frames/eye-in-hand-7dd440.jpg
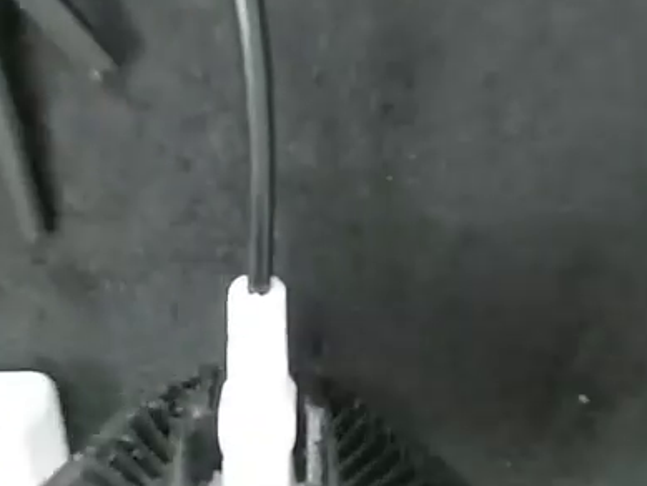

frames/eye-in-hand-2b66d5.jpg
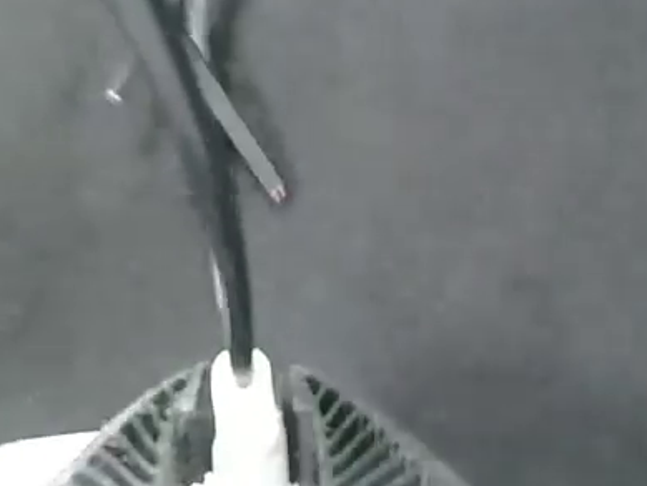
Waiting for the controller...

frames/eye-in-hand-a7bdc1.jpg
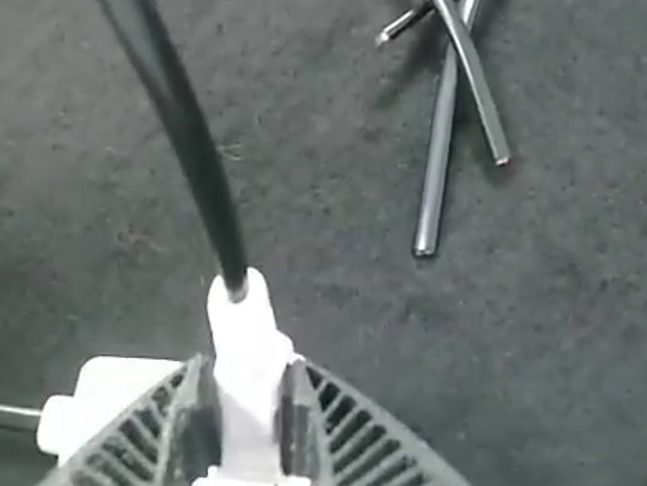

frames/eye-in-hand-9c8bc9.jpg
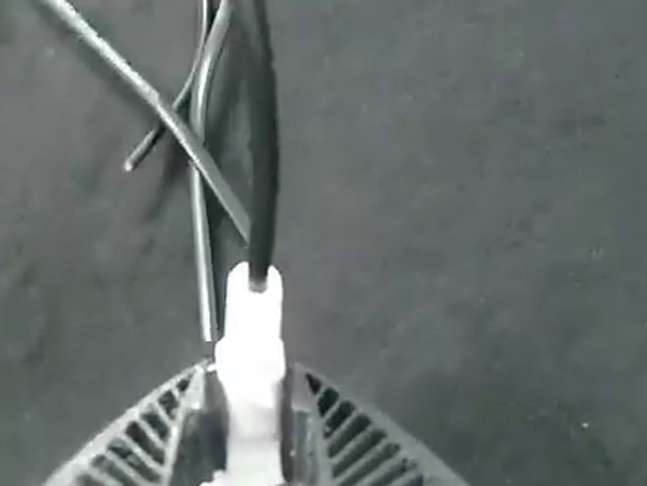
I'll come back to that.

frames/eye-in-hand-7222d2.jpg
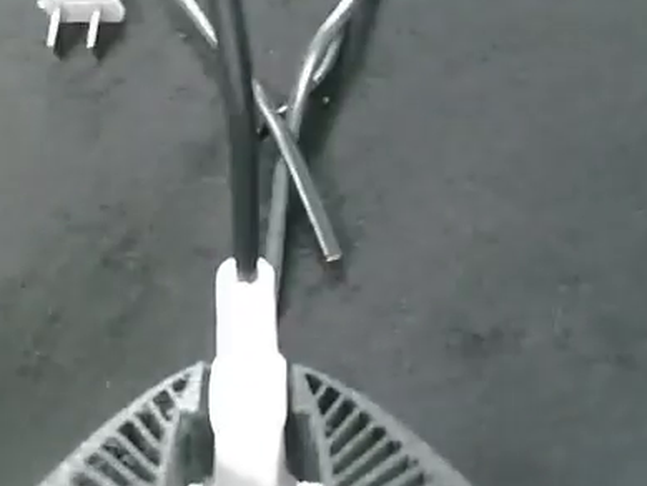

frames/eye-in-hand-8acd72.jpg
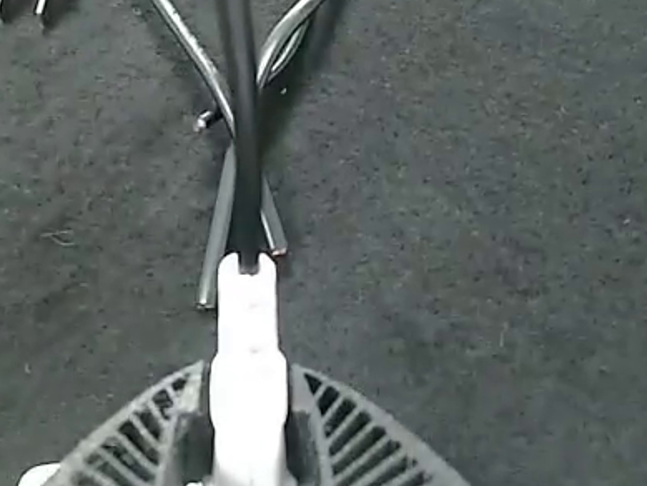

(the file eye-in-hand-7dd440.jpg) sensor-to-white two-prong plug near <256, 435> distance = 4.6 inches
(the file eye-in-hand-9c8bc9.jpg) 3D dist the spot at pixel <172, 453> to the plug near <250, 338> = 1.0 inches
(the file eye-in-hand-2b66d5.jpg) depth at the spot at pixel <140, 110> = 7.1 inches
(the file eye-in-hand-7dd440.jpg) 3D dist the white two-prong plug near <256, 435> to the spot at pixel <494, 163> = 2.2 inches
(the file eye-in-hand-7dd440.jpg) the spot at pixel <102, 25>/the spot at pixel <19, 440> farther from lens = the spot at pixel <19, 440>
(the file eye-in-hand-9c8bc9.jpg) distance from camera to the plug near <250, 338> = 4.9 inches
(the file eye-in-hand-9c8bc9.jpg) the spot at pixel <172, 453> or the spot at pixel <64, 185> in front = the spot at pixel <172, 453>
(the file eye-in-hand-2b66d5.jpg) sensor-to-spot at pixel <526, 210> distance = 6.6 inches
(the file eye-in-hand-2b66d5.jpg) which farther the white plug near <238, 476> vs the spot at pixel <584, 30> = the spot at pixel <584, 30>
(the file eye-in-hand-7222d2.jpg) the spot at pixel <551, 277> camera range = 7.1 inches
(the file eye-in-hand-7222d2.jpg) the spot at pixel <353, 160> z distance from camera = 8.0 inches
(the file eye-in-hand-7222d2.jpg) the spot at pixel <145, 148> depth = 8.4 inches
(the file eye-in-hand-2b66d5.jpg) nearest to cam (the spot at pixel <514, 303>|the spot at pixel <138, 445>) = the spot at pixel <138, 445>
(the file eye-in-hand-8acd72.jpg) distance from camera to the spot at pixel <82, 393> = 6.3 inches
